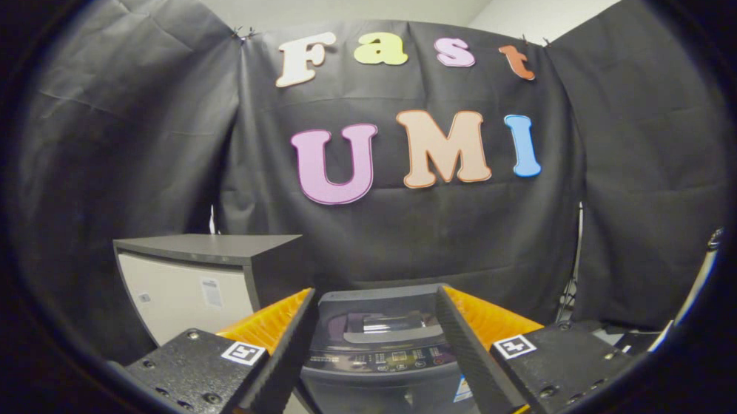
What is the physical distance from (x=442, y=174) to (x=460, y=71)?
0.54 meters

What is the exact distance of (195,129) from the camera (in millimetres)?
706

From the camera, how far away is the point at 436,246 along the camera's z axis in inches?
30.67

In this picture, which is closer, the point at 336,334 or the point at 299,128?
the point at 336,334

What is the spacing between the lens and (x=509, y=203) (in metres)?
0.77

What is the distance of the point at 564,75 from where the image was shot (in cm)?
72.4

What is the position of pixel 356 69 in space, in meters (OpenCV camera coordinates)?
(-0.056, -0.635, 0.828)

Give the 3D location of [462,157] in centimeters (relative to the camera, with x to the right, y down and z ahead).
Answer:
(32.1, -19.3, 76.6)

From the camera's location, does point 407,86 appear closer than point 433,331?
No

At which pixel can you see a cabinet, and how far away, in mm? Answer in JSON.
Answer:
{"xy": [195, 280], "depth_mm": 317}

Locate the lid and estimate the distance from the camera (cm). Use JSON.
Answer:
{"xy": [385, 320], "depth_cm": 54.0}

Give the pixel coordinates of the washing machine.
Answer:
(380, 376)

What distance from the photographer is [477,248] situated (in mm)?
775

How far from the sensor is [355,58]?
838 millimetres

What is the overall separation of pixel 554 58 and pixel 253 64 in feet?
5.12

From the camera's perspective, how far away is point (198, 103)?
0.71 metres

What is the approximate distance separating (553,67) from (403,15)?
1.15m

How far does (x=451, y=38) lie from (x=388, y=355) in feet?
4.43

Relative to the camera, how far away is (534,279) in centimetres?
76.6
